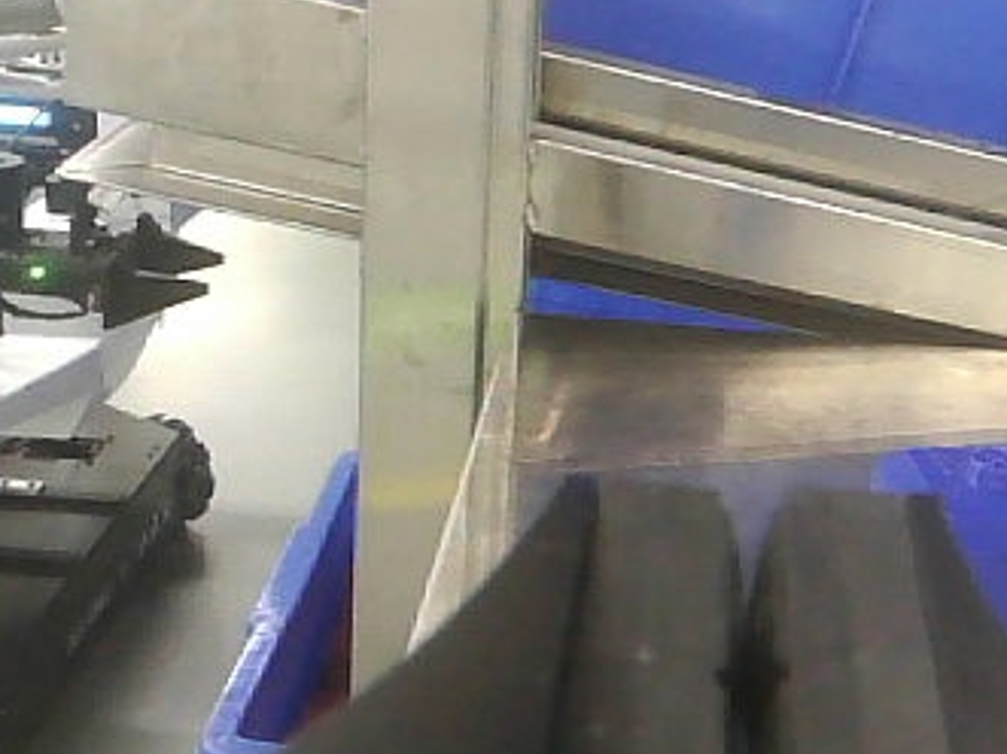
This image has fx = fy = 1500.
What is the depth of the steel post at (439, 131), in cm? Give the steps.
Actual size ≈ 6.1 cm
Edges: (366, 129), (527, 134)
Size in pixels = √((527 - 366)² + (134 - 129)²) = 161 px
Distance = focal length × actual size / size in pixels = 1500 × 6.1 / 161 = 56.8 cm
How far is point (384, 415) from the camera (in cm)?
61.0
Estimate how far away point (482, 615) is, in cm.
9.3
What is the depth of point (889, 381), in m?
0.579
